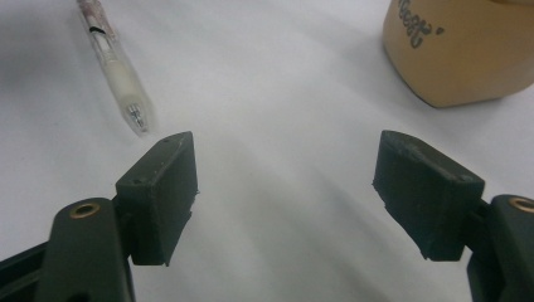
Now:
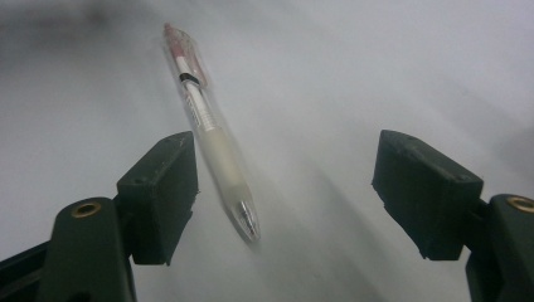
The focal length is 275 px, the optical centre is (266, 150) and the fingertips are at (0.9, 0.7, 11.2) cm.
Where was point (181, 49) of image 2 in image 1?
[92, 12]
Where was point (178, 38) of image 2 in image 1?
[89, 3]
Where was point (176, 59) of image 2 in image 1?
[87, 18]
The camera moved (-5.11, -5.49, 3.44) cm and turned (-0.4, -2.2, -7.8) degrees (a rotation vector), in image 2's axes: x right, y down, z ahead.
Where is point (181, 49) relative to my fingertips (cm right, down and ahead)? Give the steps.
In image 1: (92, 12)
Lens distortion: small
Without the rotation = (92, 12) rotated by (0.4, 2.2, 7.8) degrees = (126, -9)
Shift in y = -9 - 49 = -58 px
Pixels from centre = -9 - 150 = -159 px
Depth = (focal length × move down - pixels from centre × move ahead) / shift = (275 × (-5.49) - (-159) × 3.44) / (-58) = (-1509.75 - (-546.96)) / (-58) = -962.79 / (-58) = 16.6 cm
Right of the camera = (x - centre x) × depth / focal length = (181 - 266) × 16.6 / 275 = -5.1 cm
Down from the camera = (y - centre y) × depth / focal length = (49 - 150) × 16.6 / 275 = -6.1 cm
Offset = (right, down, depth) - fingertips = (-5.1, -6.1, 16.6) - (0.9, 0.7, 11.2) = (-6.0, -6.8, 5.4) cm
Would closing now pinch that exact spot? no
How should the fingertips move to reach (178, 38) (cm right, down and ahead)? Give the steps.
In image 1: (89, 3)
Lens distortion: small
Without the rotation = (89, 3) rotated by (0.4, 2.2, 7.8) degrees = (124, -18)
Shift in y = -18 - 38 = -56 px
Pixels from centre = -18 - 150 = -168 px
Depth = (focal length × move down - pixels from centre × move ahead) / shift = (275 × (-5.49) - (-168) × 3.44) / (-56) = (-1509.75 - (-577.92)) / (-56) = -931.83 / (-56) = 16.6 cm
Right of the camera ≈ -5.4 cm
Down from the camera ≈ -6.9 cm
Offset = (right, down, depth) - fingertips = (-5.4, -6.9, 16.6) - (0.9, 0.7, 11.2) = (-6.3, -7.6, 5.4) cm
Would closing now pinch that exact spot? no
